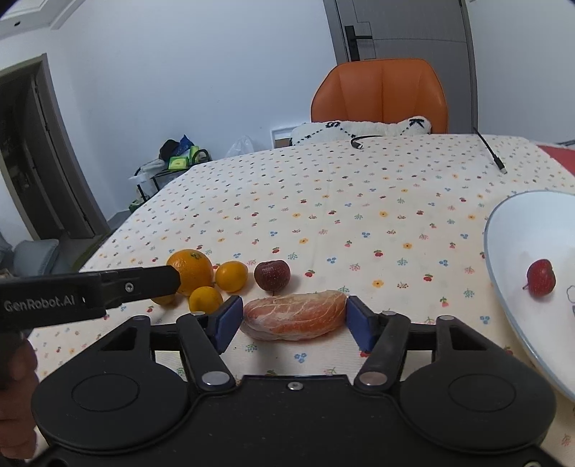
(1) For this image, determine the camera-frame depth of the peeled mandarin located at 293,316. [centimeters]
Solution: 14.6
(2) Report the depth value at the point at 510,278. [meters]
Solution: 0.131
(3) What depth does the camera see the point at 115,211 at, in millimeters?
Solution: 2343
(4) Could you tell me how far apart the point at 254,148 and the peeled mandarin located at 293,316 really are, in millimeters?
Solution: 1540
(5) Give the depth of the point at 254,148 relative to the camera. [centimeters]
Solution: 155.2
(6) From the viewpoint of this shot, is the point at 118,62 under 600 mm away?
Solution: nope
